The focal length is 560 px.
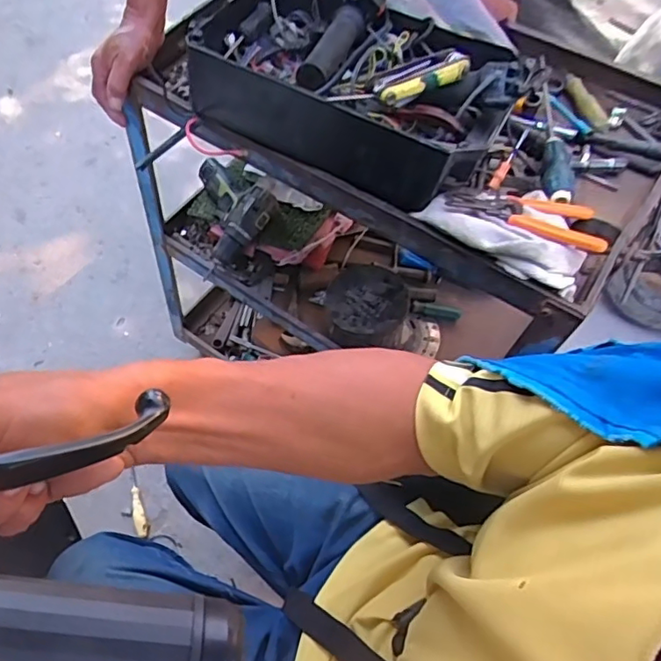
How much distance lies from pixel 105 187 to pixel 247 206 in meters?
0.716

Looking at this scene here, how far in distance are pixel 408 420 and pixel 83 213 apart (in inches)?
50.64

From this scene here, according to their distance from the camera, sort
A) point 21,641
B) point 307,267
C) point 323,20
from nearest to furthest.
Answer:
point 21,641 → point 323,20 → point 307,267

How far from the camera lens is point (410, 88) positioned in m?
0.632

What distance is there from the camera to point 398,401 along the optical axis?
382mm

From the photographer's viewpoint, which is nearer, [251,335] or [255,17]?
[255,17]

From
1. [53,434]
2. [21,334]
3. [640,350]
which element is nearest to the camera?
[53,434]

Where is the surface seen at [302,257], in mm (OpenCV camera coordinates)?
(-54, -116, 955)

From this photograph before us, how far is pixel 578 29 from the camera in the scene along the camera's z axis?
1587mm

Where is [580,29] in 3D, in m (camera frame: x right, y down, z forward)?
(0.580, -0.713, 1.586)

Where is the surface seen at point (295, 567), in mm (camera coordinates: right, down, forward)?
(-43, 283, 645)

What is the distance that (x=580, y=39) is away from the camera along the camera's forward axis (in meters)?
1.569

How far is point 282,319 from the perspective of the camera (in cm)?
91.8

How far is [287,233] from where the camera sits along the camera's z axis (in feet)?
3.132

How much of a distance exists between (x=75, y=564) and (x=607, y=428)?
57.6 cm

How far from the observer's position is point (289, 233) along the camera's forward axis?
95.6cm

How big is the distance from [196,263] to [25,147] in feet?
2.758

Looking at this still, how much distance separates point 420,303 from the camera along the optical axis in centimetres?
98.2

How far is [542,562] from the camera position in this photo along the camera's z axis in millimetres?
297

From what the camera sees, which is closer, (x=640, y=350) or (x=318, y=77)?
(x=640, y=350)

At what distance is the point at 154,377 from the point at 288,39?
1.925 ft

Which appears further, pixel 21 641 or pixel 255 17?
pixel 255 17

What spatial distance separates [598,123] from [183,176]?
1.013 m
